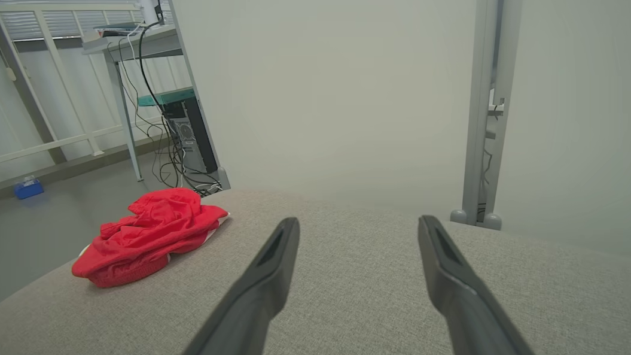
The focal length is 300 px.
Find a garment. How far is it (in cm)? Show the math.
Position in the image: (167, 228)
Opposite edges: (76, 275), (200, 204)
Size in pixels = sqrt((200 - 76)**2 + (275 - 204)**2) = 143 px
Physical size ~ 19.9 cm
Distance from the camera = focal length * physical size / size in pixels = 300 * 19.9 / 143 = 41.7 cm
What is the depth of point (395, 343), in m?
0.255
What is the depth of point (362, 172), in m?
0.841
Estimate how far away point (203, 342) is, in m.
0.060
